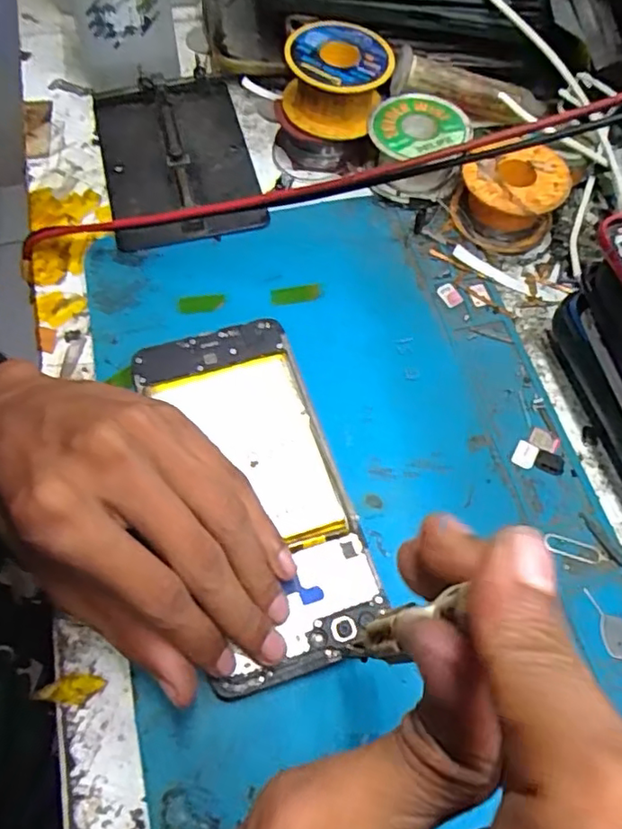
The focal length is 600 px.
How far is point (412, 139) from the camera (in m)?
0.313
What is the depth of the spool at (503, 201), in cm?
31.3
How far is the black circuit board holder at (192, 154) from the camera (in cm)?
33.2
